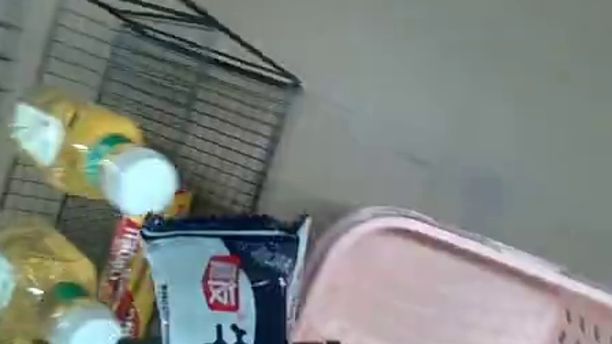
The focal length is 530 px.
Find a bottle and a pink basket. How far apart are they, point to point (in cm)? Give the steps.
Bottle: at (93, 157), depth ≈ 32.2 cm
Pink basket: at (467, 335), depth ≈ 55.0 cm
Offset across the image ≈ 35.8 cm
Depth offset = 55.0 − 32.2 = 22.8 cm
Straight-line distance = √(offset across the image² + depth offset²) = √(35.8² + 22.8²) = 42.4 cm
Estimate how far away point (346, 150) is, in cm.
55.2
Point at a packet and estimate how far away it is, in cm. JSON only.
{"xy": [227, 273], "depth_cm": 11.6}
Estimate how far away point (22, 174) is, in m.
0.587
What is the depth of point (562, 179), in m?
0.532
